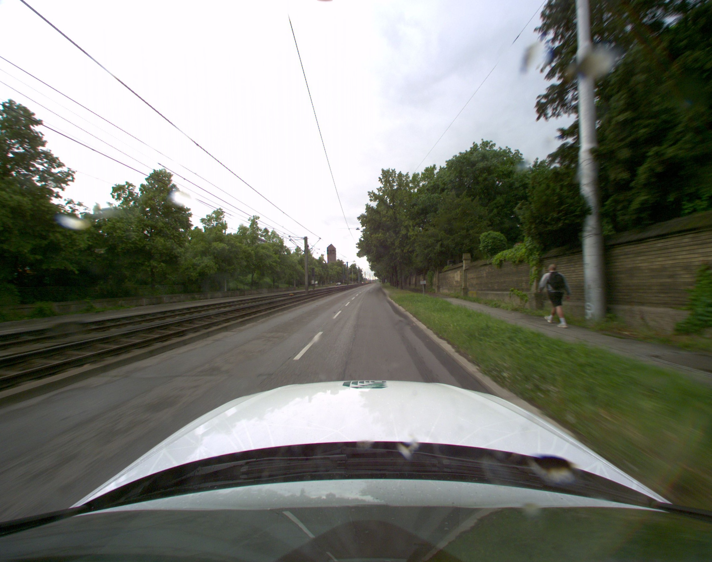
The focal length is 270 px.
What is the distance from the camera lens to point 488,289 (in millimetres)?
15180

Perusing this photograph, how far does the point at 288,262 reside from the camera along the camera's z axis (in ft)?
183

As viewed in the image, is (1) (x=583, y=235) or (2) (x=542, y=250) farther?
(2) (x=542, y=250)

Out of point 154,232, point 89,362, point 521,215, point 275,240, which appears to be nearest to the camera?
point 89,362

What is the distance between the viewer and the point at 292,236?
34360 mm

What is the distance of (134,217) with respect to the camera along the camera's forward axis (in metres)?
23.8

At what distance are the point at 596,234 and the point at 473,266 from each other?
33.6 ft

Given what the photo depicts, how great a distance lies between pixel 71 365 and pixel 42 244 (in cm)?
1774

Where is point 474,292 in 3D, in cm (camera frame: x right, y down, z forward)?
(740, 83, 1739)

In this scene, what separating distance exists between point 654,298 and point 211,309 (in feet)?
60.7

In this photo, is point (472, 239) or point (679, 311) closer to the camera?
point (679, 311)

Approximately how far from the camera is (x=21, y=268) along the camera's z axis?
19.6m

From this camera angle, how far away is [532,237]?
9.51 meters

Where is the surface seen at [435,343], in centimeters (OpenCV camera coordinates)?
(188, 159, 669)

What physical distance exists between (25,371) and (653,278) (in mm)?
12308

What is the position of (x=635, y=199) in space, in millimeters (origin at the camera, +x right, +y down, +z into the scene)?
(5873, -1694, 5706)

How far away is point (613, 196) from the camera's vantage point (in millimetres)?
7032

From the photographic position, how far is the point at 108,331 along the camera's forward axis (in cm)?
863

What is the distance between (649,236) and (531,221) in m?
2.69

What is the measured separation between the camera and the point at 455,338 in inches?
238

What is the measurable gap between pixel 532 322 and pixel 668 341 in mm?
2952

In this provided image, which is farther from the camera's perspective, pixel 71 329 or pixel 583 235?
pixel 71 329

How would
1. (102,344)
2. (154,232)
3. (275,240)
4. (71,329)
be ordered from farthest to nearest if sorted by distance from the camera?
(275,240)
(154,232)
(71,329)
(102,344)
